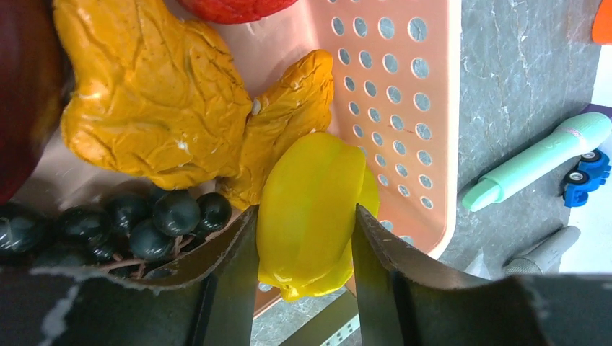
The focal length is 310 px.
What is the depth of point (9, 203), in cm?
10.3
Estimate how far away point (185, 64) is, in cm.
10.1
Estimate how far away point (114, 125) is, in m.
0.091
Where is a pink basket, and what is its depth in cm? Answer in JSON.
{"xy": [426, 108], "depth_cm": 12.9}
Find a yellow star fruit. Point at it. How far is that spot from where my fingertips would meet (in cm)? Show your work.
Where the fingertips would meet: pixel (306, 213), depth: about 14.9 cm
Yellow star fruit: pixel (310, 194), depth: about 12.1 cm
Forward = object depth - fingertip depth = 12.1 - 14.9 = -2.8 cm
Right of the fingertips: about 0.2 cm
Down from the fingertips: about -1.0 cm
Straight-line distance = sqrt(forward^2 + right^2 + down^2) = sqrt((-2.8)^2 + 0.2^2 + (-1.0)^2) = 3.0 cm
